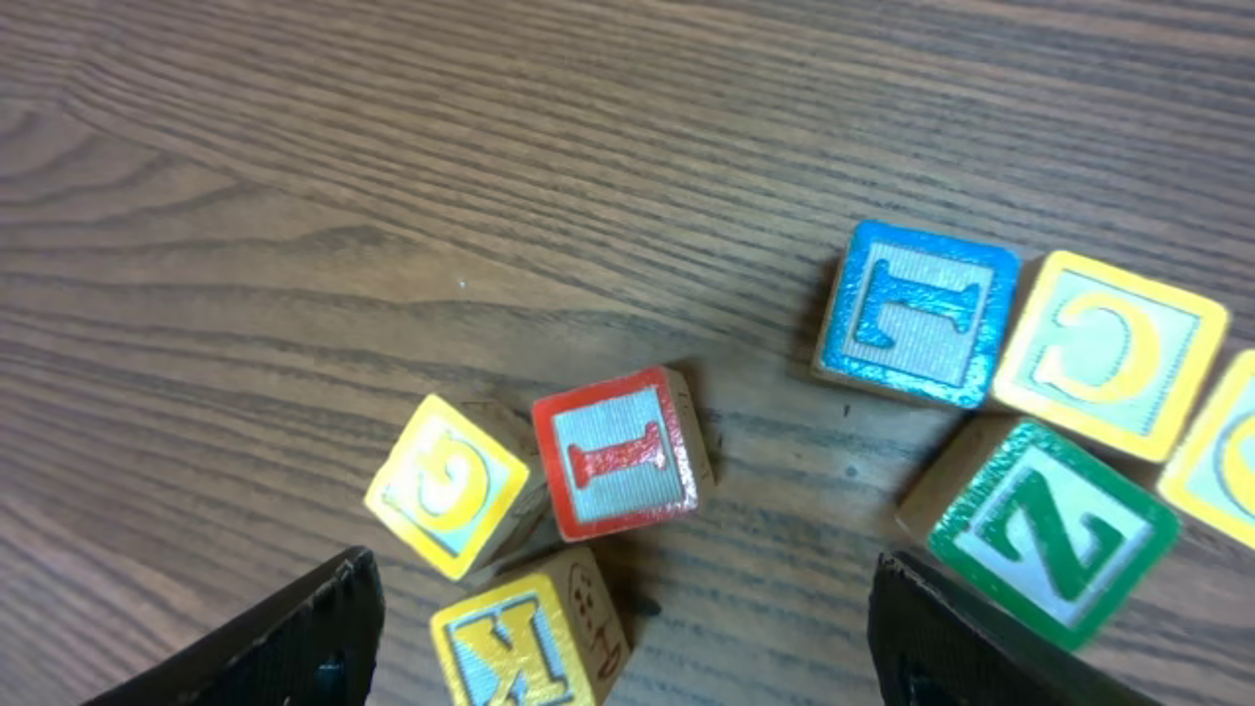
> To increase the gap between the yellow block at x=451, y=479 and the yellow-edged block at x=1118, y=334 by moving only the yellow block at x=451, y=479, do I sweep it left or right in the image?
left
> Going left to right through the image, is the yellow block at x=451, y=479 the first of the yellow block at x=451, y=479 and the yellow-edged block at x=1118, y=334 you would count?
yes
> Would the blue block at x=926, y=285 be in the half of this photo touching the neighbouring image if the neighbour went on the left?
no
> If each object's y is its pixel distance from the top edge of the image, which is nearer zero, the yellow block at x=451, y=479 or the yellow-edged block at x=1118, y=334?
the yellow-edged block
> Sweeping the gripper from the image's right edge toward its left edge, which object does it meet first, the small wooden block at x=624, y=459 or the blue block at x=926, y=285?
the blue block
